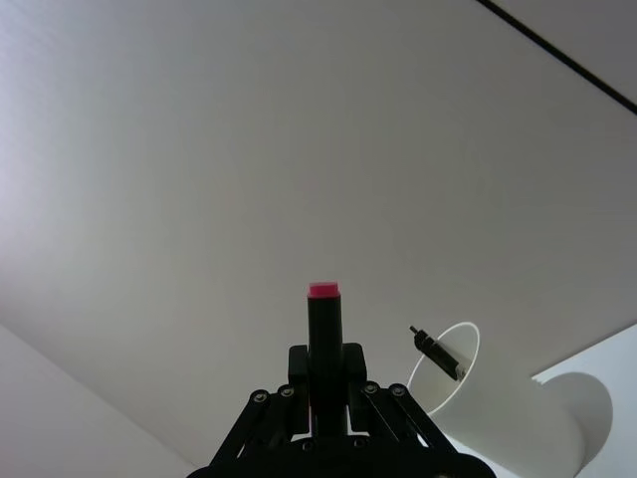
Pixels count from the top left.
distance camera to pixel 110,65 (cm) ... 37.1
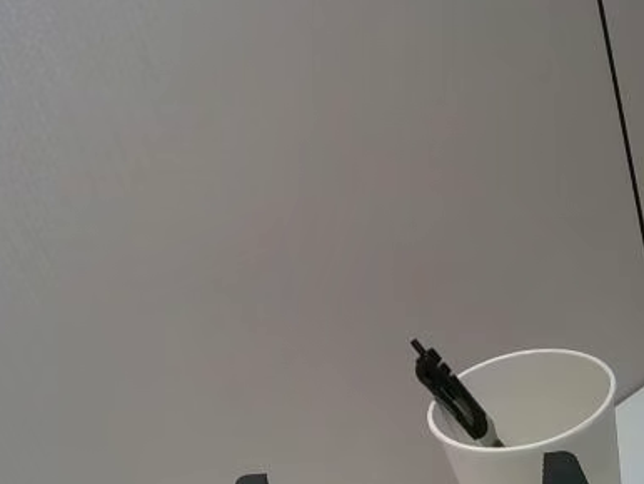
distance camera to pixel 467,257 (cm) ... 38.0
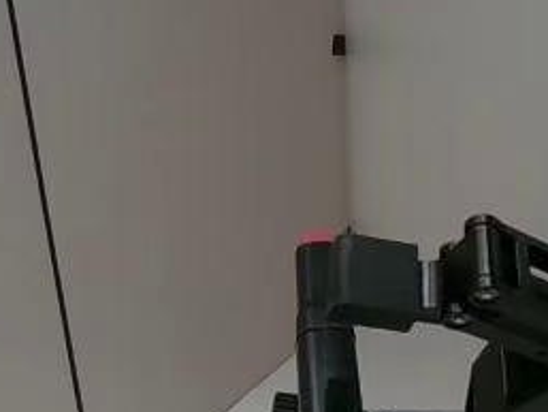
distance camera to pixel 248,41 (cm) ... 62.6
